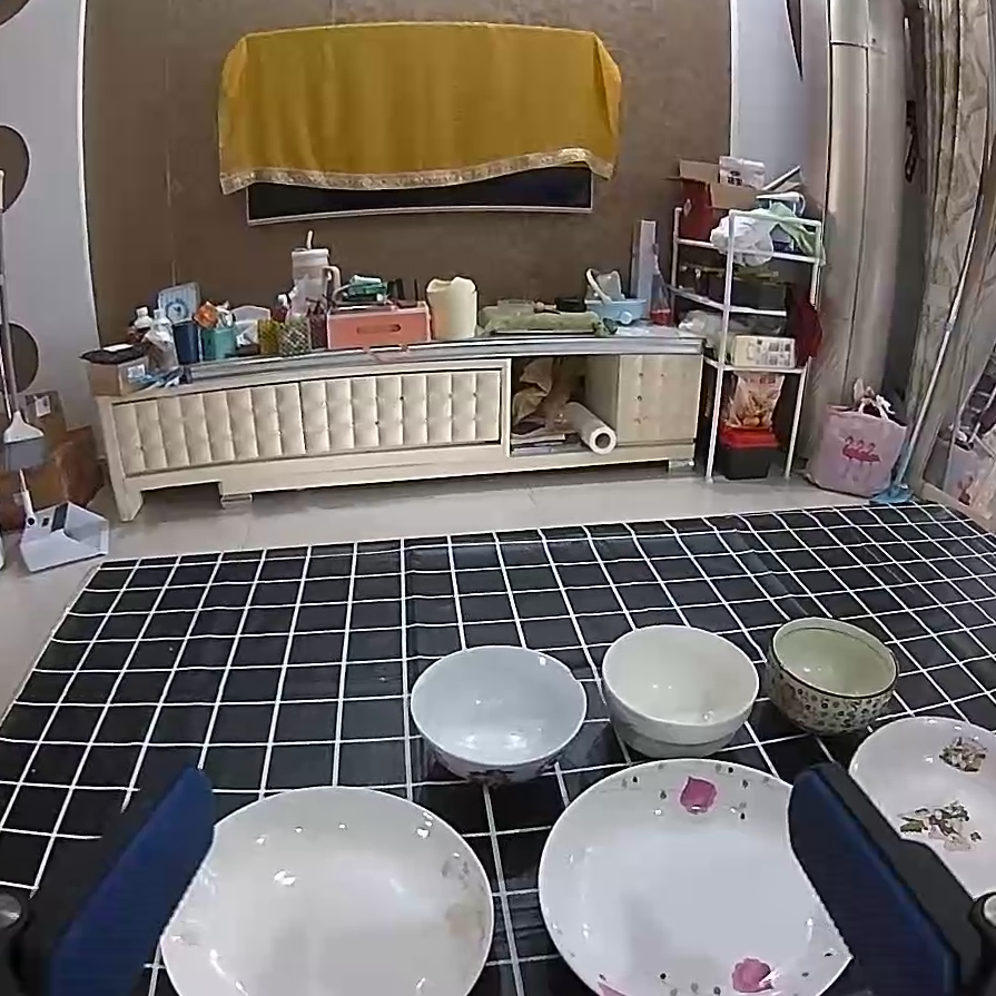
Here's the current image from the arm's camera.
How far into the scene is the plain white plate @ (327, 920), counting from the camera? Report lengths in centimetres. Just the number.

31.5

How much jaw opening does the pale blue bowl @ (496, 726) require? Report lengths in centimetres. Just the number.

10.8

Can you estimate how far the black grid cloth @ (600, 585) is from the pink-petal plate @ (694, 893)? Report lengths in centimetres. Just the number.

33.5

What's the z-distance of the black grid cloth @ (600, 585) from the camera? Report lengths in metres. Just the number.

0.627

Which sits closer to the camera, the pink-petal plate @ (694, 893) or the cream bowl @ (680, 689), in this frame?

pink-petal plate

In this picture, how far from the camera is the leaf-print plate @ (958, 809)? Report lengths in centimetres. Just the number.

35.9

